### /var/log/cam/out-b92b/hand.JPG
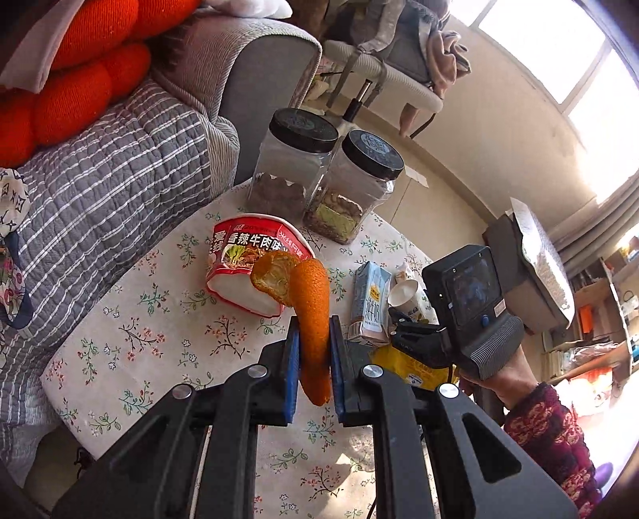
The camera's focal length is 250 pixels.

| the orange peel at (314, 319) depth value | 11 cm. |
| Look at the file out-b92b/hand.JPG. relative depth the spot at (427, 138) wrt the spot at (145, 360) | 119 cm. |
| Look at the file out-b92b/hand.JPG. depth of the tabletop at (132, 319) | 22 cm. |
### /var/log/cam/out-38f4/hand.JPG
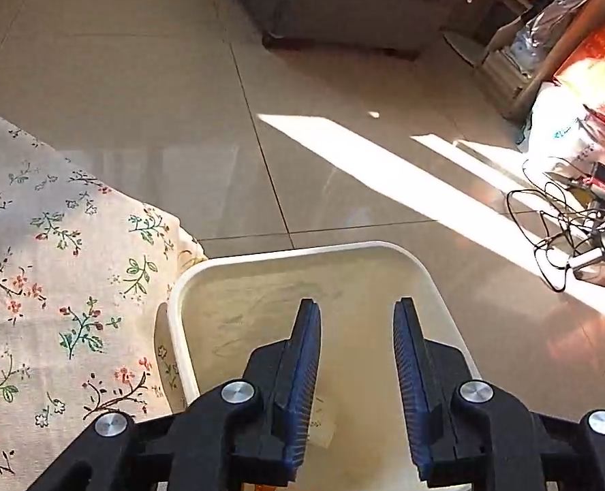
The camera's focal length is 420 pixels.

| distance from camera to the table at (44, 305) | 24 cm. |
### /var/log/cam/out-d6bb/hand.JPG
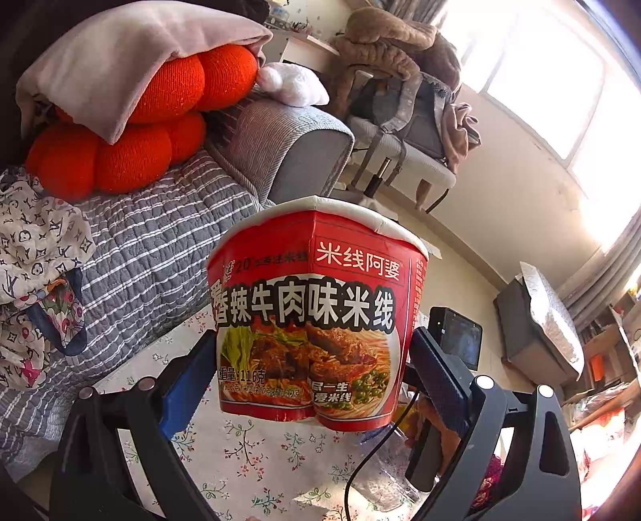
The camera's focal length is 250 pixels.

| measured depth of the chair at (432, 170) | 81 cm. |
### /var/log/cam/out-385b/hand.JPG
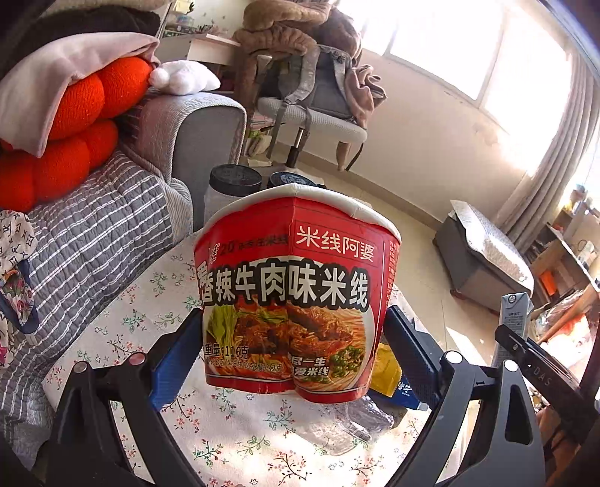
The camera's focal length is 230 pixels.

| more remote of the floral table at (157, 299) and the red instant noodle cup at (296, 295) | The floral table. |
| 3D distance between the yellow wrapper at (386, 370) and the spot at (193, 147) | 49 cm. |
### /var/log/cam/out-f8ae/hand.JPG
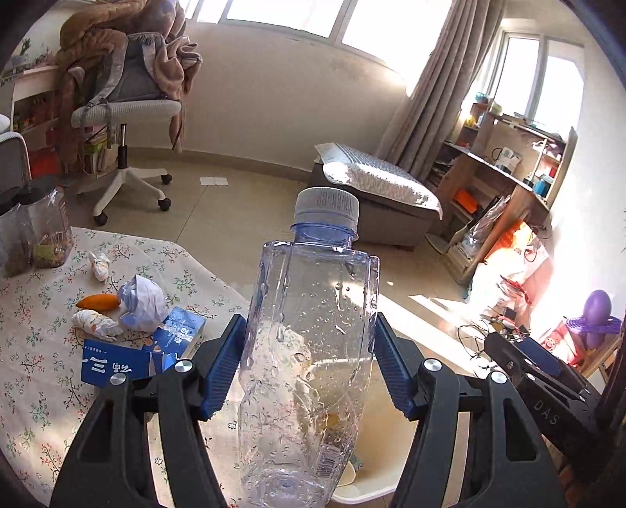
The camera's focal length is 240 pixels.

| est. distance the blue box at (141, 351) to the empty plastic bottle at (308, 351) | 22 cm. |
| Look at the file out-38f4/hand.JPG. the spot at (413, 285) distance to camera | 37 cm. |
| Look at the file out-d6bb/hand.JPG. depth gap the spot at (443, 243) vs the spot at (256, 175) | 123 cm. |
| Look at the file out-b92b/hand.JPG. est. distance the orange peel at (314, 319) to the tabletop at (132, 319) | 25 cm. |
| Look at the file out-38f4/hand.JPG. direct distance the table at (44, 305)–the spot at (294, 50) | 97 cm. |
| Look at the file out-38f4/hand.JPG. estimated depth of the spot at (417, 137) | 97 cm. |
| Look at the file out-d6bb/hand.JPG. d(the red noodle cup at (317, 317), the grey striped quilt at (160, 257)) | 25 cm. |
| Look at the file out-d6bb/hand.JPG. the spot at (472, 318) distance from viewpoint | 110 cm. |
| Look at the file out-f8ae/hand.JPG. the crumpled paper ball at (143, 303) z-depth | 25 cm. |
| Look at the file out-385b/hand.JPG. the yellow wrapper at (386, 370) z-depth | 28 cm. |
